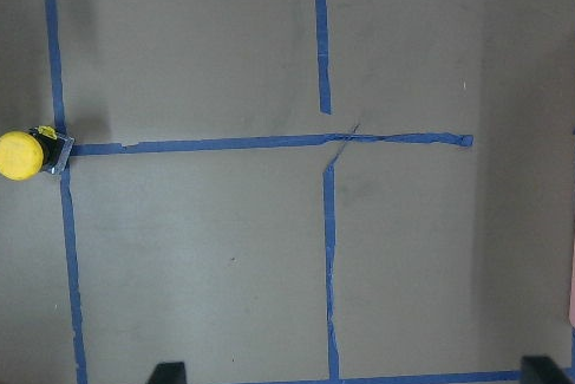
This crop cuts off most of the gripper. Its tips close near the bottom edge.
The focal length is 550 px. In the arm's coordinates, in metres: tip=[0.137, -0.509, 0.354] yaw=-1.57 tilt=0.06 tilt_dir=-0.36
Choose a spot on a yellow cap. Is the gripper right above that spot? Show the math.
Yellow cap: pixel (17, 151)
Spot straight below the gripper: (317, 218)
Error right in the picture: about -0.234 m
Error up in the picture: about 0.067 m
Picture right, in the arm's axes = (cos(yaw), sin(yaw)) = (cos(-1.57), sin(-1.57)) = (0.001, -1.000)
Picture up, in the arm's axes = (-sin(yaw), cos(yaw)) = (1.000, 0.001)
Move = error right * picture right + error up * picture up = -0.234 * (0.001, -1.000) + 0.067 * (1.000, 0.001) = (0.067, 0.234) m
Target = tip + move = (0.137, -0.509) + (0.067, 0.234) = (0.204, -0.275) m
Distance to move = sqrt(0.067^2 + 0.234^2) = 0.243 m
Lined up (within 0.02 m)? 0.243 >= 0.02, so no
